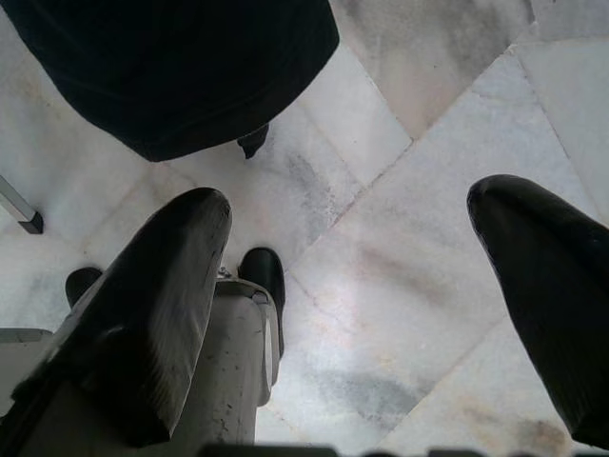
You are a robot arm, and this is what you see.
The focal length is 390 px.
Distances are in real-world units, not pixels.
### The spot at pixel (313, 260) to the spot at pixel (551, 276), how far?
~56.1 centimetres

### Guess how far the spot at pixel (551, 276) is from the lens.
~7.2 centimetres

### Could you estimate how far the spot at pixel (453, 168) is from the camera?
~63.4 centimetres

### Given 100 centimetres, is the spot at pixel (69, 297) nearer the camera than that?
Yes

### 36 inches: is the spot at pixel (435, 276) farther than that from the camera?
No

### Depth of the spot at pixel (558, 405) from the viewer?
~7.3 centimetres

